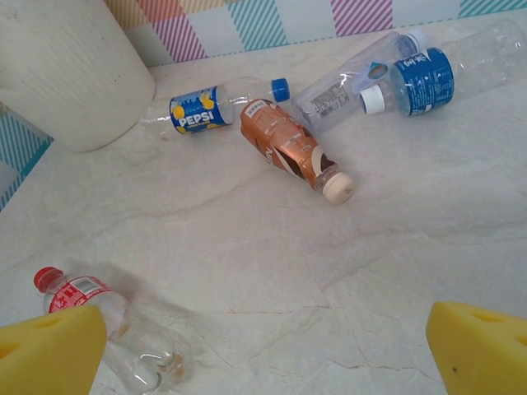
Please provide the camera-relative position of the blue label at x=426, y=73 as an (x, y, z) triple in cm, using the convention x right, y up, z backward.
(17.4, 13.0, -33.3)
